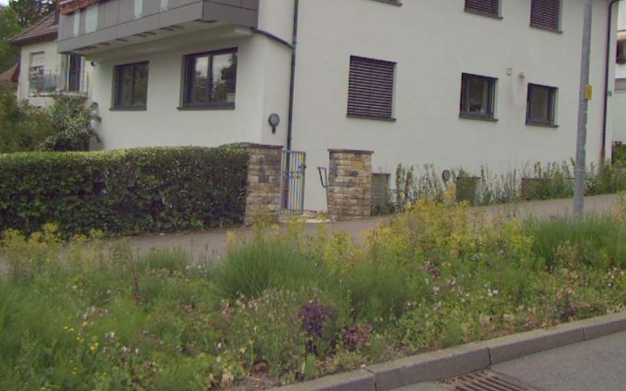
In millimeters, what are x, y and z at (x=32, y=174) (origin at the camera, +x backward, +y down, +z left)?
(-8691, -253, 3721)

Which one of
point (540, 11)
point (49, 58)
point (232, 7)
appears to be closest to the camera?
point (232, 7)

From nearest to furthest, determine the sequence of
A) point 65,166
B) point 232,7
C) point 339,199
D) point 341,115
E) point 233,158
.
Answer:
1. point 65,166
2. point 233,158
3. point 339,199
4. point 232,7
5. point 341,115

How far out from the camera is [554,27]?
2110cm

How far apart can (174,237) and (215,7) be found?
6.73 m

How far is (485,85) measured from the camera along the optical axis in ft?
64.3

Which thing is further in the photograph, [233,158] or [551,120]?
[551,120]

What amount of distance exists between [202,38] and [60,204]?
8419 millimetres

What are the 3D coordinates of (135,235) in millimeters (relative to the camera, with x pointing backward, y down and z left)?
(-9117, 527, 2428)

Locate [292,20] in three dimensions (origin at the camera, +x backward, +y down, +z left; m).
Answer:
(-14.87, -3.73, 0.47)

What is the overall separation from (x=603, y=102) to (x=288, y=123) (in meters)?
12.8

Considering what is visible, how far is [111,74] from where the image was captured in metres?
21.4

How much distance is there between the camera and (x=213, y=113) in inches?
636

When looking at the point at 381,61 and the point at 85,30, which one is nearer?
the point at 381,61

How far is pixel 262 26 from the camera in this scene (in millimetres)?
14318

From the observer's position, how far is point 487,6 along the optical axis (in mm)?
19227

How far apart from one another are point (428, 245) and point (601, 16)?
18510 mm

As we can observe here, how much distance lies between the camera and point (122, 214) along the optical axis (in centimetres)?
952

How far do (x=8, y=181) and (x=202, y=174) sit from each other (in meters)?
2.81

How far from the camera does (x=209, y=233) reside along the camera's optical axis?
9526 mm

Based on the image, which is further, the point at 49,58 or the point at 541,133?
the point at 49,58

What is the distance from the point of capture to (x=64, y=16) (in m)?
20.6

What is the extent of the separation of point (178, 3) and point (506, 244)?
1036cm
